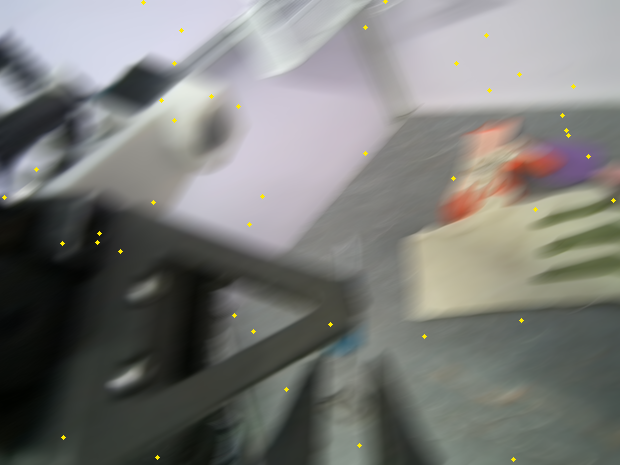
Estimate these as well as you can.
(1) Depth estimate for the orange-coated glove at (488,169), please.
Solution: around 43.1 centimeters
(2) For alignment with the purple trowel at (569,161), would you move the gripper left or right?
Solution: right
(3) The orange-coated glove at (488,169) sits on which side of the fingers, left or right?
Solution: right
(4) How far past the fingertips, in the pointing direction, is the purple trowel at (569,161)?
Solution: around 30.5 centimeters
